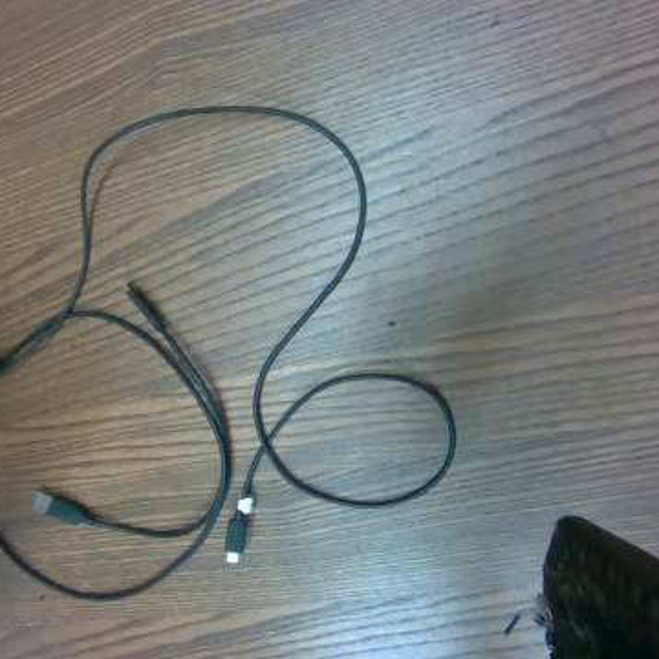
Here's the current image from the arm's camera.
Query: Is the separation between the small plug seen at <64, 509> and the tool tip below 70 centimeters? Answer yes or no.
Result: Yes.
